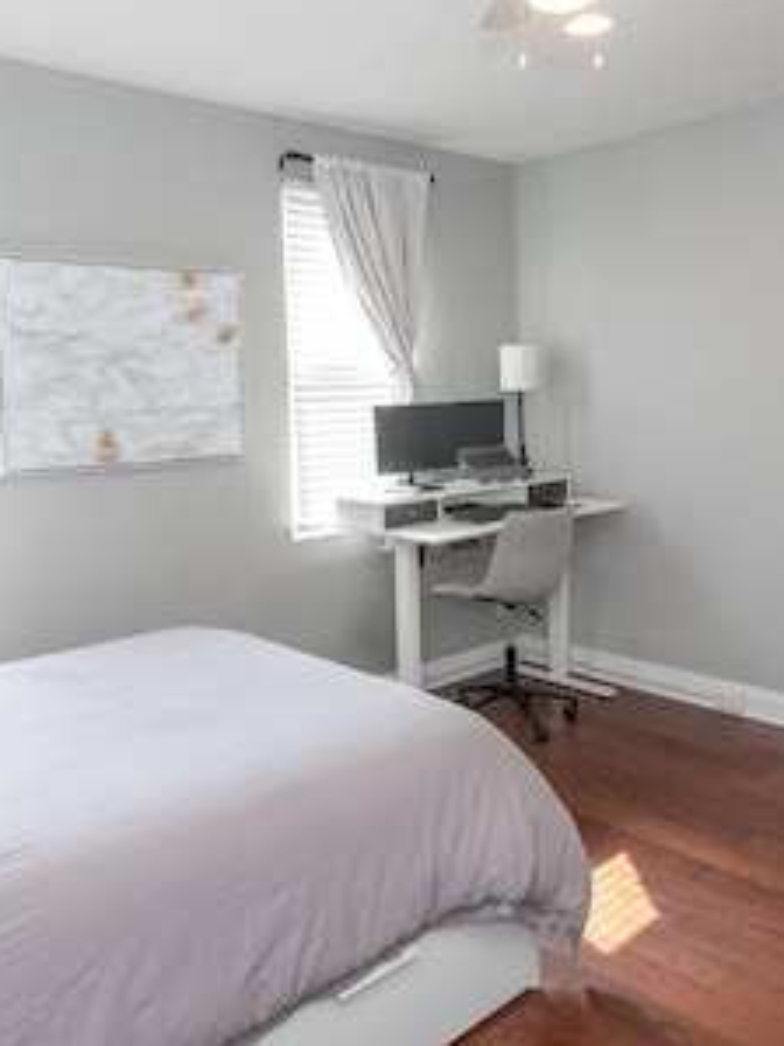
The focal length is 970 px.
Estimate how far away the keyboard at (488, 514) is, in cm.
427.0
